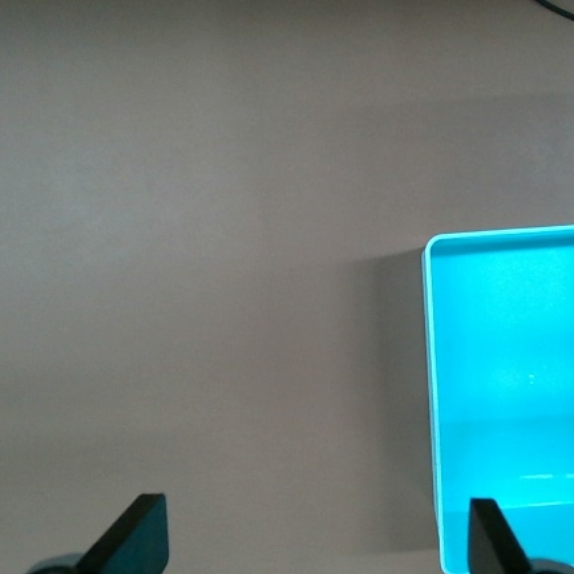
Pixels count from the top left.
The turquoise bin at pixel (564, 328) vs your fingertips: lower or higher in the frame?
The turquoise bin at pixel (564, 328) is higher in the frame.
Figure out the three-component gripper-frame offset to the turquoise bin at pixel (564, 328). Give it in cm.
23.1 cm to the right, 0.8 cm up and 37.3 cm forward, gripper frame.
